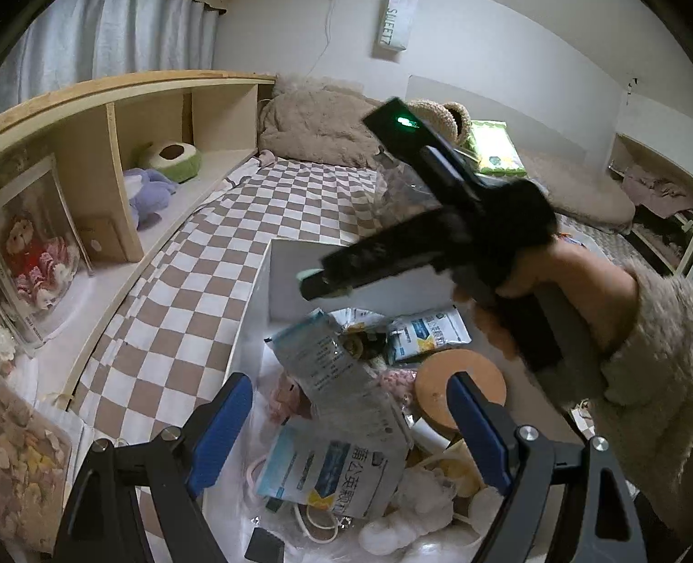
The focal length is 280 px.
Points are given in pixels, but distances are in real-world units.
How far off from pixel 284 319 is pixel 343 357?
0.097 m

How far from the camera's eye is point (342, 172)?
807mm

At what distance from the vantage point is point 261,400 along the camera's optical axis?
0.767ft

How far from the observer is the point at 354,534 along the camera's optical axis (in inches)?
5.42

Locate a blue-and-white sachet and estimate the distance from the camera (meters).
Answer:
(336, 467), 0.154 meters

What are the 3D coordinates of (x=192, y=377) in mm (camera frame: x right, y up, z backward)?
(-156, -94, -240)

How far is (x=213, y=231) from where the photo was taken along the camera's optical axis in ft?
1.498

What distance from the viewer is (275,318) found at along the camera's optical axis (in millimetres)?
311

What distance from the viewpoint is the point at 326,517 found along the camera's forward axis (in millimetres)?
141

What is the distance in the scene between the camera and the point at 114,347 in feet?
0.777

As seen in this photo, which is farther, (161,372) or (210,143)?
(210,143)

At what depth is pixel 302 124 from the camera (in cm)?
81.7

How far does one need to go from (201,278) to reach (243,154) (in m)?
0.597

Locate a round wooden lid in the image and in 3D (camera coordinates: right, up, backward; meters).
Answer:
[439,382], at (0.089, -0.094, -0.243)

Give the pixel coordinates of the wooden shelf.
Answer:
[95,139]

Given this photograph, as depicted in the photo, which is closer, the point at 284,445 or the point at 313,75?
the point at 284,445

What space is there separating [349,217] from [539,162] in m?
0.966

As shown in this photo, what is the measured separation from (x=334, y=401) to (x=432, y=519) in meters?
0.126

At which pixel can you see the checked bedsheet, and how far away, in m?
(259, 207), 0.555 m

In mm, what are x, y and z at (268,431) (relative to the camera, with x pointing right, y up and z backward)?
(-68, -128, -210)

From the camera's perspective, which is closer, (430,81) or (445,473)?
(445,473)
